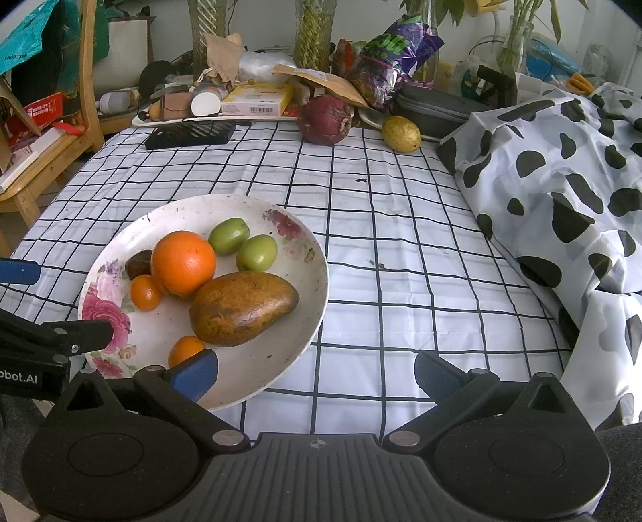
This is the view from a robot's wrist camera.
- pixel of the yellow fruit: x=401, y=134
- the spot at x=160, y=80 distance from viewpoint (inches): 27.3
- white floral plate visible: yes
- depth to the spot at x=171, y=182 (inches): 13.4
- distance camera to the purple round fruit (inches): 14.5
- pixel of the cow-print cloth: x=561, y=192
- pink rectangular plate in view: no
